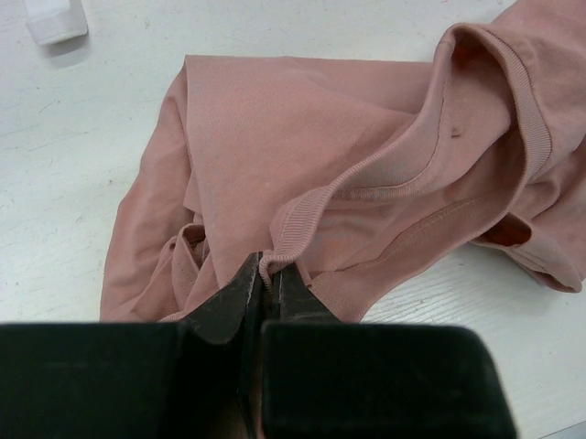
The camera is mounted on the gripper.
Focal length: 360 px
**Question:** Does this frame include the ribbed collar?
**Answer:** Yes

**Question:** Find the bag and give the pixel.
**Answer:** Bag not visible

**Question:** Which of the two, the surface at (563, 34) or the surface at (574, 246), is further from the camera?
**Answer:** The surface at (574, 246)

